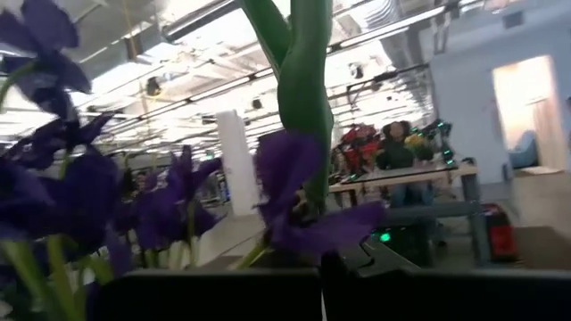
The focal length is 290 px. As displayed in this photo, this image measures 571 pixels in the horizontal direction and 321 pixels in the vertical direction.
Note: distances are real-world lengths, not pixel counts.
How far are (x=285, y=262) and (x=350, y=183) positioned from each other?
2.628m

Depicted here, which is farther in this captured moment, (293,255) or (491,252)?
(491,252)

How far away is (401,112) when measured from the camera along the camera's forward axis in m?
4.229

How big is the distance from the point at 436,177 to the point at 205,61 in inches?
126.73

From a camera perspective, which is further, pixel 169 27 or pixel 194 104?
pixel 194 104

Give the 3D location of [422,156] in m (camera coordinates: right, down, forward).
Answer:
(1.351, -0.057, 2.898)

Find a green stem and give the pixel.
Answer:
(307, 80)

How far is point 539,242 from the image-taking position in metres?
2.579

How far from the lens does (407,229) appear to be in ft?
7.551

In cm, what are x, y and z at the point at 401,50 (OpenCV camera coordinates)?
(160.0, -159.7, 408.1)

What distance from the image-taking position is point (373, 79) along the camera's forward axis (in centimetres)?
421.3

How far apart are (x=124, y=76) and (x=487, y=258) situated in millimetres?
4608

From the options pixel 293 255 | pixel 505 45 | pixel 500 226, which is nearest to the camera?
pixel 293 255

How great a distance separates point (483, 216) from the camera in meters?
2.354

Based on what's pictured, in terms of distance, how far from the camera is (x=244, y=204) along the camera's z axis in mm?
5019

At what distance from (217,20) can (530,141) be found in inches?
177.66

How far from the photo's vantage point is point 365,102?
14.097ft

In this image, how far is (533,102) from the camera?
398.3cm
